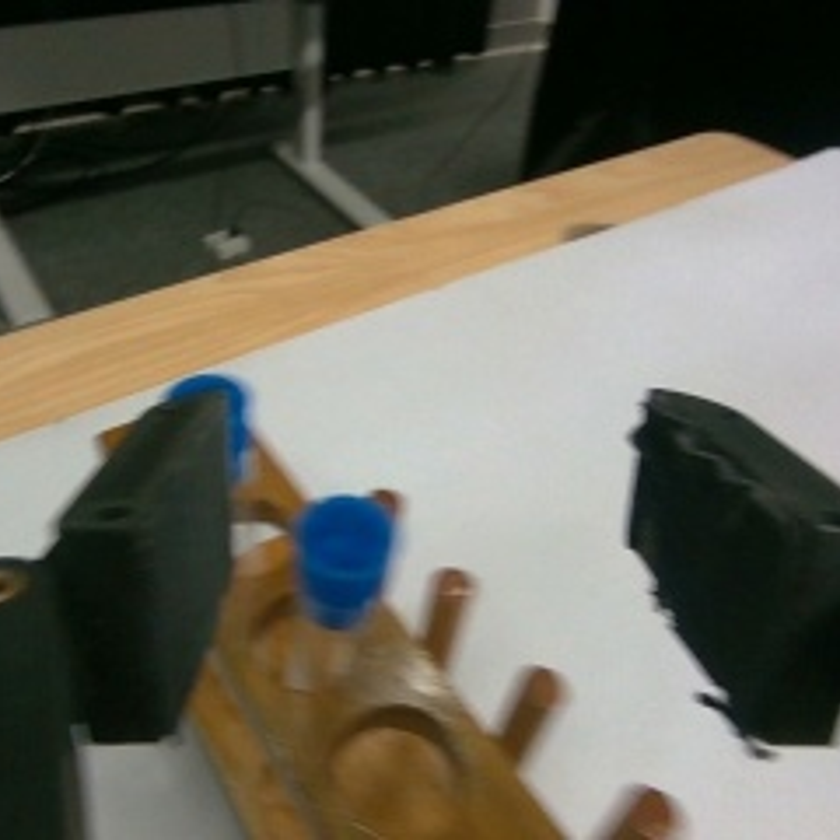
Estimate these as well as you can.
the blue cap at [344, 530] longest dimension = 2 cm.
